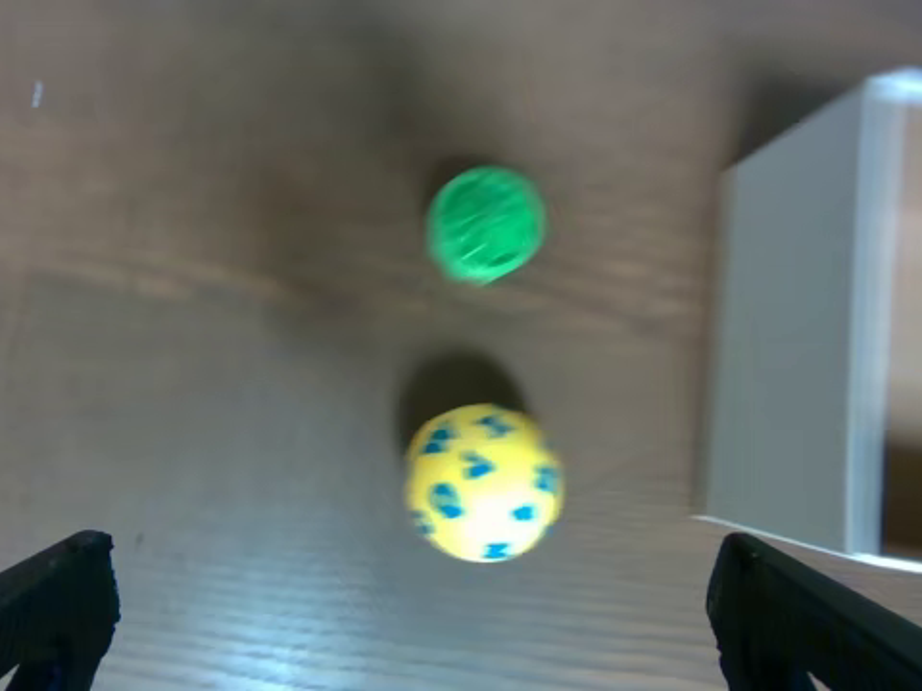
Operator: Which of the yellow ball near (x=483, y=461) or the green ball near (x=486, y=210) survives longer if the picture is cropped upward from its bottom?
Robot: the green ball
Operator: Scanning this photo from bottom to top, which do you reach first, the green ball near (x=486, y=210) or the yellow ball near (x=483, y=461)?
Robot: the yellow ball
